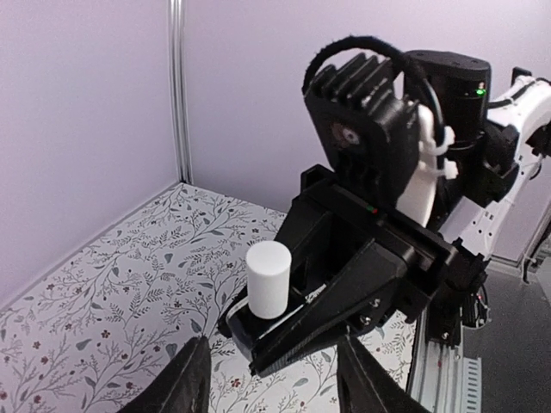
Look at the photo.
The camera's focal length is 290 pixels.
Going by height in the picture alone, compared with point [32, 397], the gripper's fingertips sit higher.
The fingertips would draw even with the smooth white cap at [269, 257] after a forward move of 0.8 in.
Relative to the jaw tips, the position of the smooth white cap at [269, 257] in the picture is higher.
